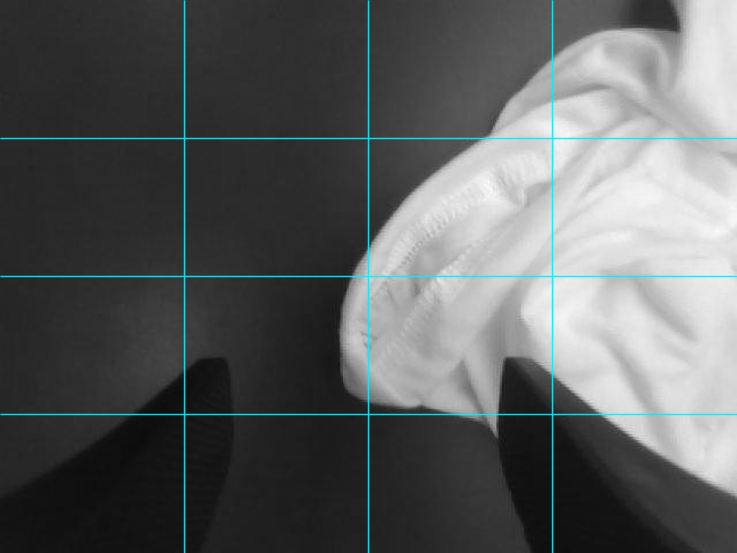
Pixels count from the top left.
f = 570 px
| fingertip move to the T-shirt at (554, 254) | Right: 52 mm, up: 14 mm and forward: 47 mm |
